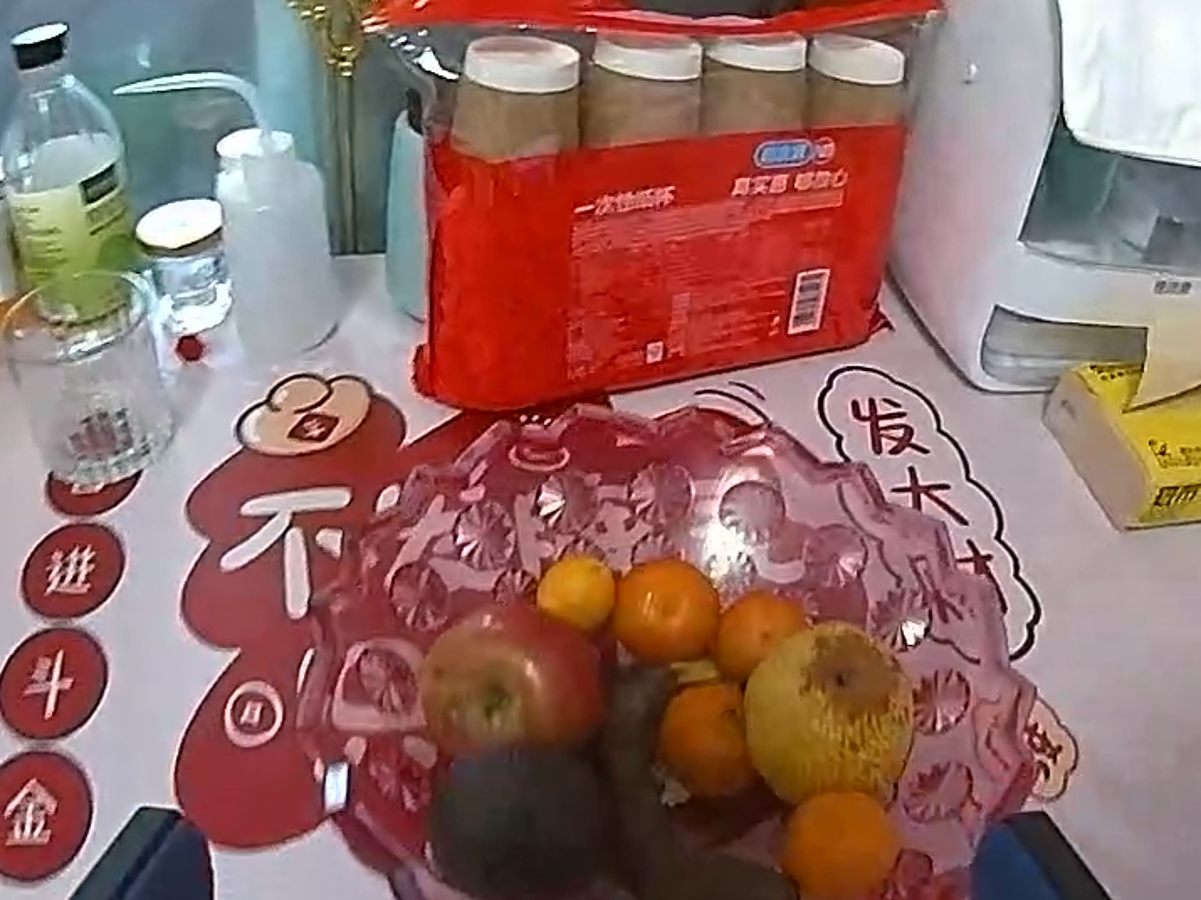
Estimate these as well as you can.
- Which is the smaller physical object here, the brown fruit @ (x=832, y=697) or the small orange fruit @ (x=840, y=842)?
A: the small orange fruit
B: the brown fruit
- A
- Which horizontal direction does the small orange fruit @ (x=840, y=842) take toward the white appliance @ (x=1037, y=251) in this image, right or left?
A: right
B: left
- A
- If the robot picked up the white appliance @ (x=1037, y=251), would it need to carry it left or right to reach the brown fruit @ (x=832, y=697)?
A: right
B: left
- B
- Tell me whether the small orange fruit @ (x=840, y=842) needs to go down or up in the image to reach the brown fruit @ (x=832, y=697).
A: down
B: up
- B
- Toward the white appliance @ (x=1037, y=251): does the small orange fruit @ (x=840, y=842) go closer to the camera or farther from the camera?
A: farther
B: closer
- A
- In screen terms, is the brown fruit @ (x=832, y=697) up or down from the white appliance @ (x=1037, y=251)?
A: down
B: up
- A
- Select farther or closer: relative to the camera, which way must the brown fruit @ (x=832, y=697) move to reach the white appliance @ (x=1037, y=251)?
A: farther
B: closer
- A
